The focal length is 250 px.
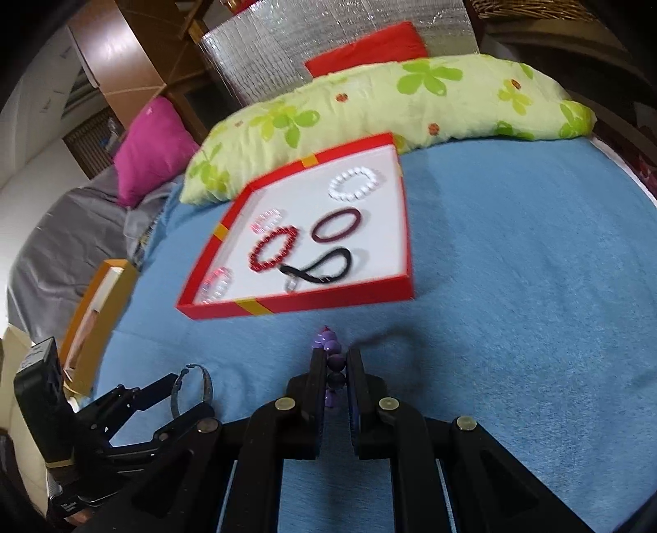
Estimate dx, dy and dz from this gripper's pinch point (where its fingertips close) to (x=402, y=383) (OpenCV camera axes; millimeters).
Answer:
(43, 24, 19)

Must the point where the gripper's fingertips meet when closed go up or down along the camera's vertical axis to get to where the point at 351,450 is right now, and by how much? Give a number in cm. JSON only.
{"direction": "down", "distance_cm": 6.4}

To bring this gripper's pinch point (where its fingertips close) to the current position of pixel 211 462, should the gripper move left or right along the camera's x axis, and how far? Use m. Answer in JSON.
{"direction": "left", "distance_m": 0.033}

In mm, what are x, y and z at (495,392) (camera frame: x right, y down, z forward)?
(97, 62, 119)

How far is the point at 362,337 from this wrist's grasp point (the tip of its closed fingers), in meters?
0.055

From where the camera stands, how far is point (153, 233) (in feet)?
1.890

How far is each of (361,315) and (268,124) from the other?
1.237 feet

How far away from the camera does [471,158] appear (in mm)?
261

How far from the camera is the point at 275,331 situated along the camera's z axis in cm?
21.6

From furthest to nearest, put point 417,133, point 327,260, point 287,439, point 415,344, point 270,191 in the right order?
point 270,191
point 417,133
point 327,260
point 415,344
point 287,439

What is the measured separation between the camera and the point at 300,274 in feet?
0.744

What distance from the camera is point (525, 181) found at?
0.672ft

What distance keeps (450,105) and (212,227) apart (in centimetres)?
45.8

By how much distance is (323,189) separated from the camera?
0.322 meters

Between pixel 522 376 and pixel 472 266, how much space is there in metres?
0.094

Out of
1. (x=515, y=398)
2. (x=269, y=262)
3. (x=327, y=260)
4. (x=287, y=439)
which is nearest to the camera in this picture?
(x=287, y=439)

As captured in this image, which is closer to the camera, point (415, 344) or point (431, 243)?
point (415, 344)

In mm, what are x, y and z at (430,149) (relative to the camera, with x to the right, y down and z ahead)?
(141, -204, 307)

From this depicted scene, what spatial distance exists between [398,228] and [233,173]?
0.346 meters

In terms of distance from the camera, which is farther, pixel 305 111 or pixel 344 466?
pixel 305 111

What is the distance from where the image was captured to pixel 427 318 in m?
0.168

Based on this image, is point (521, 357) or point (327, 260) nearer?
point (521, 357)

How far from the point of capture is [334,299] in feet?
0.639

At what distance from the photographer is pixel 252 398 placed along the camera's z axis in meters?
0.184

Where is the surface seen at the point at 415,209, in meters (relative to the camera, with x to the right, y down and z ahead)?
(0.085, -0.081, 0.239)

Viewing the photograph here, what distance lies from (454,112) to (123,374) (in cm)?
64.5

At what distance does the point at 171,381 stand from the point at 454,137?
1.520 ft
